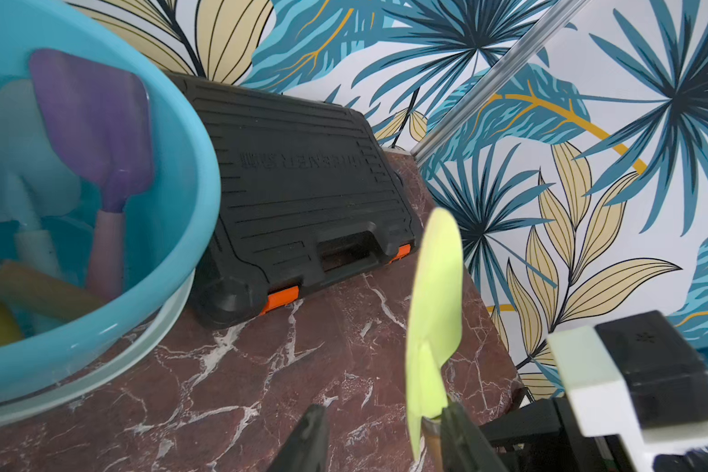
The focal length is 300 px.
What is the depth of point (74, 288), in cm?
21.9
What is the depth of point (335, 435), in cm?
36.0
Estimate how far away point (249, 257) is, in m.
0.304
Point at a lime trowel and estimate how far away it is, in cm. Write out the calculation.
Location: (434, 335)
Endpoints: (425, 416), (446, 210)
Span in pixels = sqrt((446 - 425)^2 + (416 - 210)^2) = 207 px
Actual span: about 9.3 cm
Depth = focal length * actual span / span in pixels = 300 * 9.3 / 207 = 13.5 cm
